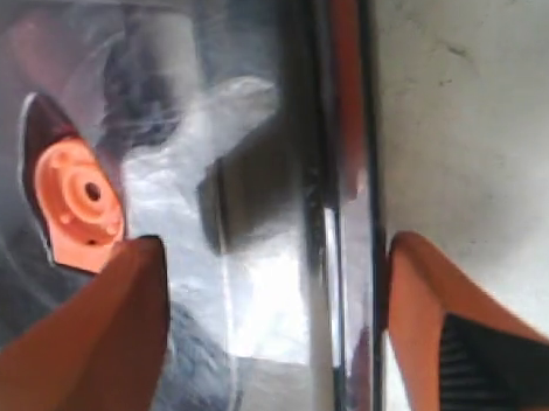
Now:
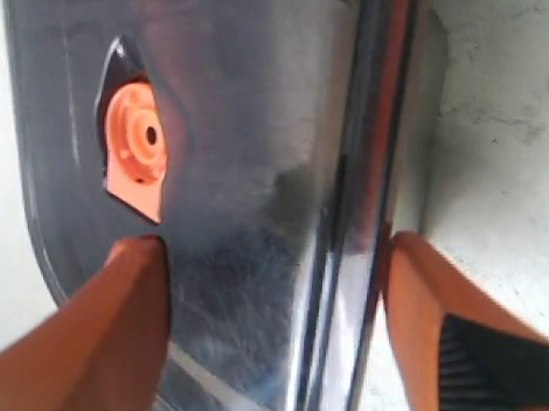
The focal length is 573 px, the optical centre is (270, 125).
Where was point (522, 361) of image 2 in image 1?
on the gripper
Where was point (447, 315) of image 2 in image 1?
on the gripper
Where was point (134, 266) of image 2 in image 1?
on the gripper
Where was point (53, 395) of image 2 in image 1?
on the gripper
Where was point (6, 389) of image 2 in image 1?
on the gripper
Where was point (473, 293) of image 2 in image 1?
on the gripper
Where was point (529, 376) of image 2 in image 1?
on the gripper
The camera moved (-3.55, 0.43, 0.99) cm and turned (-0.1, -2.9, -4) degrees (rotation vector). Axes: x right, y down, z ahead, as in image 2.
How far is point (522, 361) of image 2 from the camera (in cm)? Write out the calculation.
In image 1: it moves with the camera, so can't triangulate
Estimated depth ~ 7.3 cm
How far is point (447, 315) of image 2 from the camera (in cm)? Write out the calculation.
In image 1: it moves with the camera, so can't triangulate
Estimated depth ~ 8.5 cm
